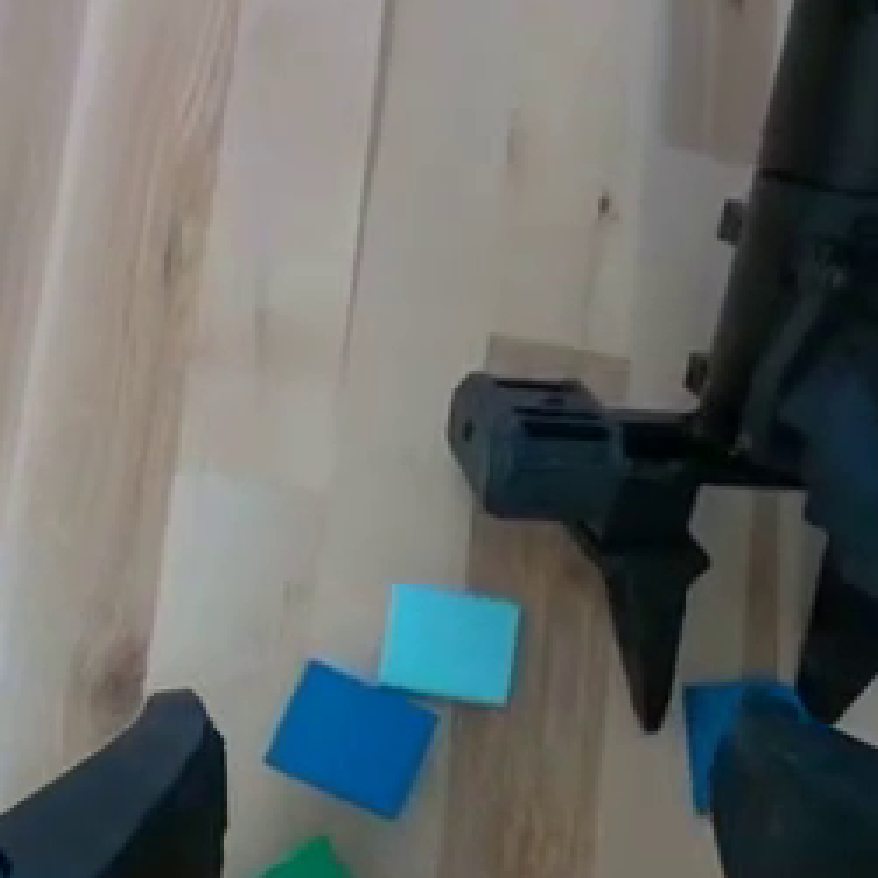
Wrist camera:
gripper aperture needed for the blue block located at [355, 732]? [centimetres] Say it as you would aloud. Four centimetres
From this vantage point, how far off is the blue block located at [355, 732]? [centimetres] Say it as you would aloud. Thirty centimetres
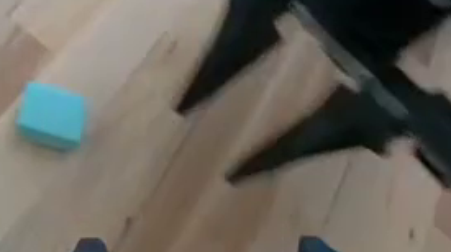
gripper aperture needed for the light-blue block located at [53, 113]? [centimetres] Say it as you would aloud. Four centimetres
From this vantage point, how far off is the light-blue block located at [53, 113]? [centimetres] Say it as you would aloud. Thirty centimetres
